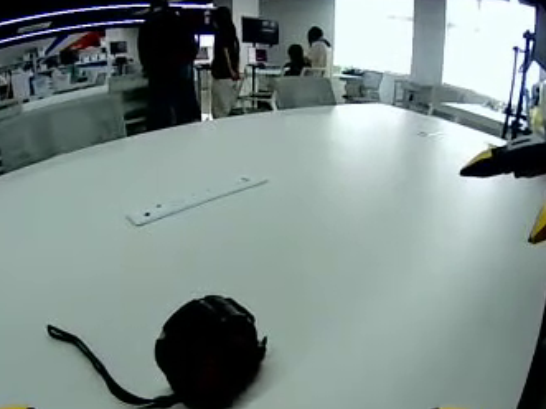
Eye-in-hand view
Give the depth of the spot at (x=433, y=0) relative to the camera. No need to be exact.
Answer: 4932 mm.
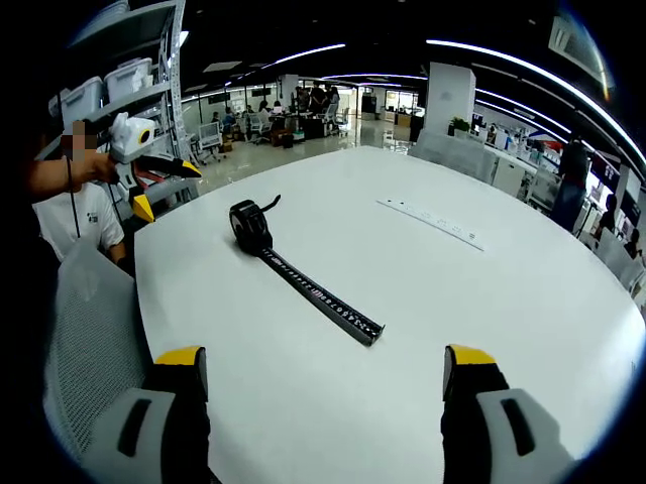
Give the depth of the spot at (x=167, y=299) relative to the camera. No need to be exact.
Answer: 282 mm.
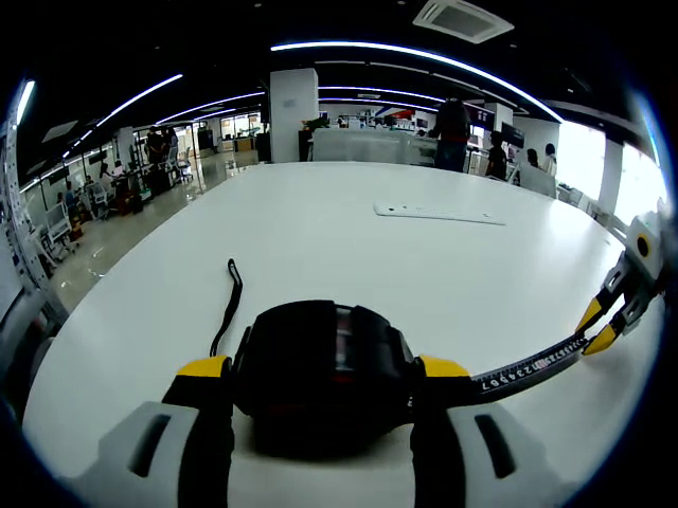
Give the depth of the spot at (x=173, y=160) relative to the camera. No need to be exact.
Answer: 3857 mm.
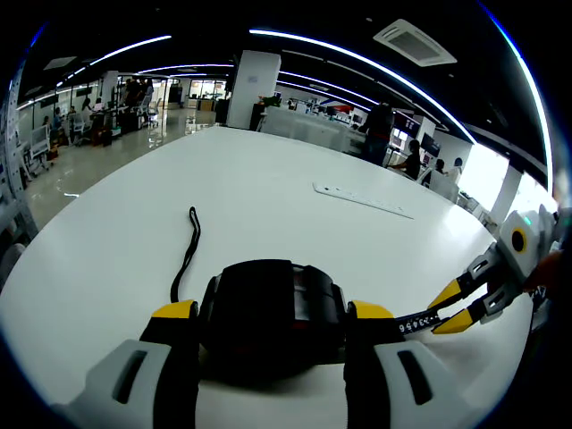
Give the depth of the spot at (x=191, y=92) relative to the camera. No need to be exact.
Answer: 4519 mm.
